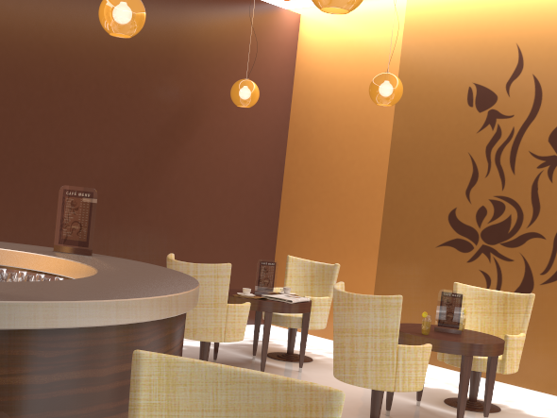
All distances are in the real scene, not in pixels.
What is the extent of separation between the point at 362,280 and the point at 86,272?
16.3 ft

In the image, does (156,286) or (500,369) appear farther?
(500,369)

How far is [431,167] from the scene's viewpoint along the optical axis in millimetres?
8544

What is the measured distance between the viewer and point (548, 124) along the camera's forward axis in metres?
7.71

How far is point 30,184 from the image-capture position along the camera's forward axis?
7.20 meters

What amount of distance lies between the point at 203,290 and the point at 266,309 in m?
0.76

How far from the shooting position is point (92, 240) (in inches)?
201

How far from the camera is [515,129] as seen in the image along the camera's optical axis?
312 inches

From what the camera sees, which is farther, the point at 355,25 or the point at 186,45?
the point at 355,25

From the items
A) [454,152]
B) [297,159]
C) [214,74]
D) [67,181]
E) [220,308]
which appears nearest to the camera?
[220,308]

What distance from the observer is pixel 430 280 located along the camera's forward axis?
27.7 ft

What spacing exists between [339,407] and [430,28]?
6.90 meters

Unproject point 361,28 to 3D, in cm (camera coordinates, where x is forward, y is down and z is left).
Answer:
(933, -198, -91)

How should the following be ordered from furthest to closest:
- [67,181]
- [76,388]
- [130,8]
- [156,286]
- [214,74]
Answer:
[214,74], [67,181], [130,8], [156,286], [76,388]

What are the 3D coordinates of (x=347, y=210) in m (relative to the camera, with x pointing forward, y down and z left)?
(9.27, 0.02, -0.77)

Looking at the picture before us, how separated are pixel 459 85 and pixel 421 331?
9.85ft

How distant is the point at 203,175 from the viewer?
9050 millimetres

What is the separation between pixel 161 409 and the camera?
268 cm

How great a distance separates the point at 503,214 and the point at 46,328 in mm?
5764

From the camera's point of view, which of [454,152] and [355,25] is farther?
[355,25]

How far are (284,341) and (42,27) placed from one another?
172 inches

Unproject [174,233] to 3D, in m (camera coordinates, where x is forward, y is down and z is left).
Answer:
(8.79, 0.26, 1.10)

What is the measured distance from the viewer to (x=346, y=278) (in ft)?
30.2
